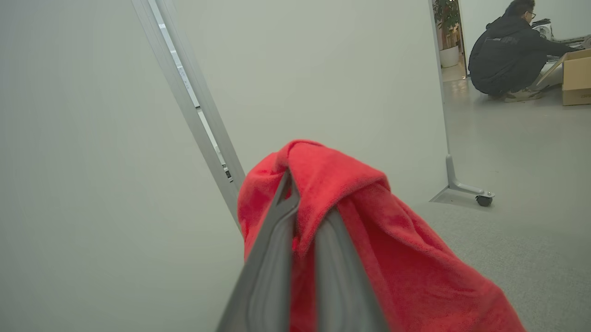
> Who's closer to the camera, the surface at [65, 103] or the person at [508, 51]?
surface at [65, 103]
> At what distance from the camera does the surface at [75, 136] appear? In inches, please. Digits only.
17.4
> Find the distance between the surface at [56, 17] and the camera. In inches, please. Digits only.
15.3
